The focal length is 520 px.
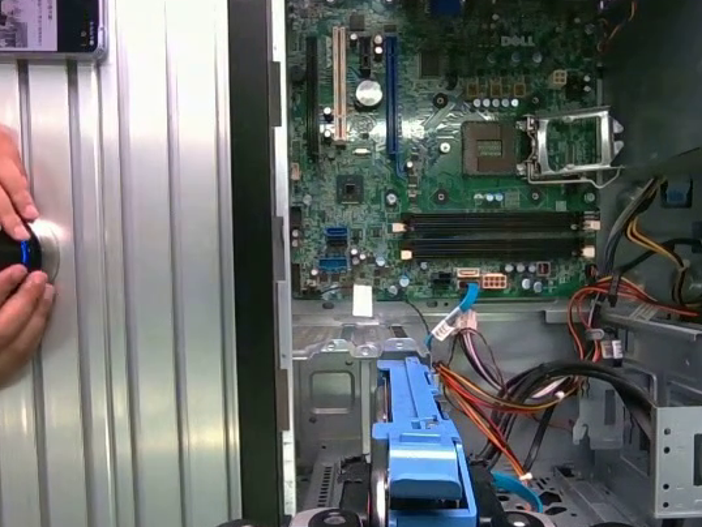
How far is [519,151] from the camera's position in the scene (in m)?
0.406

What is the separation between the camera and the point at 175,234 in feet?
1.423

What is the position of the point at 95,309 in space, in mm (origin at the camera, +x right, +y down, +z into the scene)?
(-212, 39, 436)

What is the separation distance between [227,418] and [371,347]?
0.212 m

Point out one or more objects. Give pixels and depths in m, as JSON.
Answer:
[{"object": "disk", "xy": [418, 446], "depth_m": 0.134}]

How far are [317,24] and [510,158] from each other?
183mm

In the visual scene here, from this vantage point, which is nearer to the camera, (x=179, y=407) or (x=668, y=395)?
(x=668, y=395)

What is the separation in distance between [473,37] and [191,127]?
0.236 meters

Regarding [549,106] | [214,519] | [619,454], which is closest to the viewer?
[619,454]

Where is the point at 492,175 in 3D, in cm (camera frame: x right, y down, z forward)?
(11.2, -6.9, 40.6)

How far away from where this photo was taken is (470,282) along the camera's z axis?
40.3 centimetres

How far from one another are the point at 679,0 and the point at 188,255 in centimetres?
38.7

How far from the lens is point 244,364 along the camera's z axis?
256 mm

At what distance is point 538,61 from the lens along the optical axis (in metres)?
0.402

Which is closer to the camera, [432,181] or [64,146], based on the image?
[432,181]

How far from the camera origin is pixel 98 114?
1.425 ft

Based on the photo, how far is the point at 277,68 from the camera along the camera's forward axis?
0.260 metres

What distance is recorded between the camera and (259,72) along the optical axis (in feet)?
0.836
